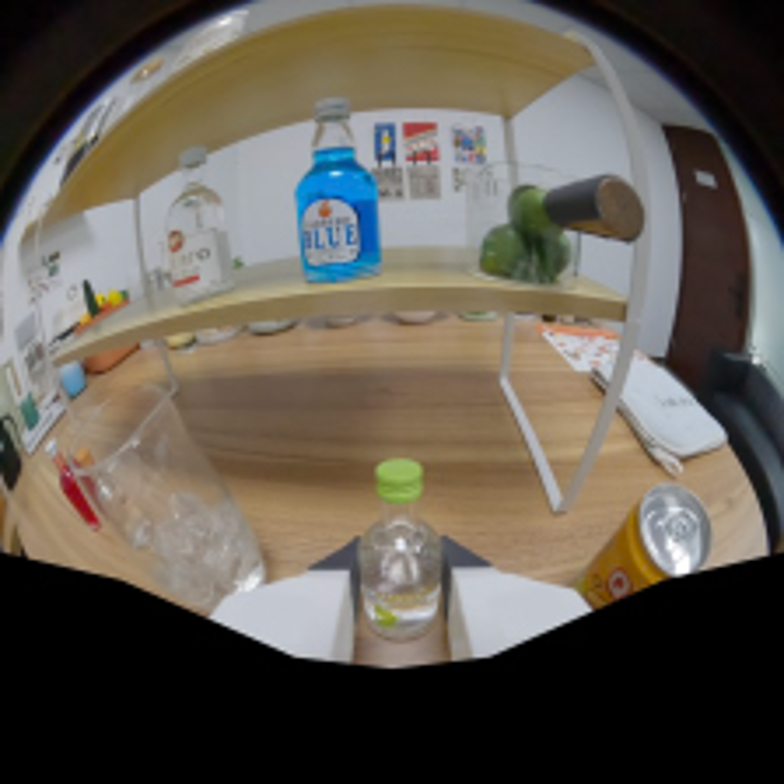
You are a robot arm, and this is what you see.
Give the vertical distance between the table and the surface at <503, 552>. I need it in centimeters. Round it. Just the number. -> 0
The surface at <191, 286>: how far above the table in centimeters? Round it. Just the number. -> 17
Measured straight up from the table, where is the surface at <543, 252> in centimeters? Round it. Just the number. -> 17
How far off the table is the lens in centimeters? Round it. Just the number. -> 18
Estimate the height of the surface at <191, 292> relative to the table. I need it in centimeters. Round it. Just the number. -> 17
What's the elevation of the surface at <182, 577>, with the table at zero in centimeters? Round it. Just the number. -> 7
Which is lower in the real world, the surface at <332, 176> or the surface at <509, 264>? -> surface at <509, 264>
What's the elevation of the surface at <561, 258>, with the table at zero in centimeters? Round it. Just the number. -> 17
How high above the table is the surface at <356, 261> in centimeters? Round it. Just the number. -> 17
